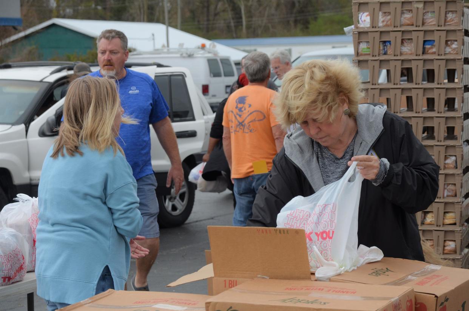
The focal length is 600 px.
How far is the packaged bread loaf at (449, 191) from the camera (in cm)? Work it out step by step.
Endpoints: (449, 183), (449, 197)
True size ≈ 11.3 cm
Size in the image = 197 - 183 = 14 px
Depth = focal length · true size / size in the image = 600 · 11.3 / 14 = 484.3 cm
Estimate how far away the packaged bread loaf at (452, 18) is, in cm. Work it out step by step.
Endpoints: (451, 10), (451, 25)
True size ≈ 11.6 cm
Size in the image = 25 - 10 = 15 px
Depth = focal length · true size / size in the image = 600 · 11.6 / 15 = 464.0 cm
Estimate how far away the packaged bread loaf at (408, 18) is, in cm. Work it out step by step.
Endpoints: (407, 9), (407, 25)
True size ≈ 13.5 cm
Size in the image = 25 - 9 = 16 px
Depth = focal length · true size / size in the image = 600 · 13.5 / 16 = 506.2 cm
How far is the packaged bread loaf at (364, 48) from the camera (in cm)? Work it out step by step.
Endpoints: (364, 41), (364, 55)
True size ≈ 12.0 cm
Size in the image = 55 - 41 = 14 px
Depth = focal length · true size / size in the image = 600 · 12.0 / 14 = 514.3 cm
